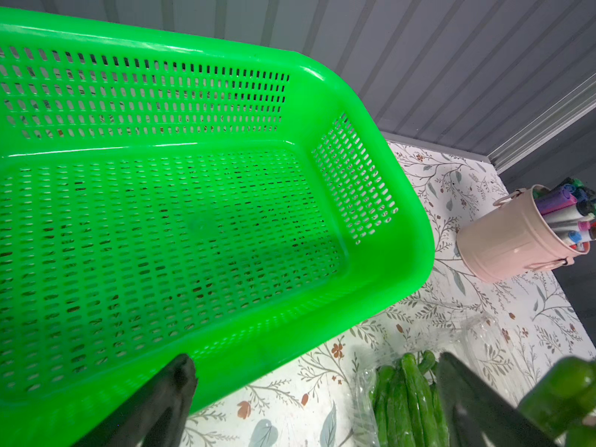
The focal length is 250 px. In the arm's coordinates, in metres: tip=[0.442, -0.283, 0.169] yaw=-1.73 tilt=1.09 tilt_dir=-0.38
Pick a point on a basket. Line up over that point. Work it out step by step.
Basket: at (400, 232)
Where the gripper would land: (270, 375)
Error right in the picture ≈ 0.122 m
Error up in the picture ≈ 0.118 m
Picture right, in the arm's axes = (cos(yaw), sin(yaw)) = (cos(-1.73), sin(-1.73)) = (-0.159, -0.987)
Picture up, in the arm's axes = (-sin(yaw), cos(yaw)) = (0.987, -0.159)
Move = error right · picture right + error up · picture up = 0.122 · (-0.159, -0.987) + 0.118 · (0.987, -0.159) = (0.097, -0.139) m
New position = tip + move = (0.442, -0.283) + (0.097, -0.139) = (0.539, -0.422) m
Length of the move = √(0.097² + (-0.139)²) = 0.169 m
Already lined up (within 0.02 m)? 0.169 ≥ 0.02, so no
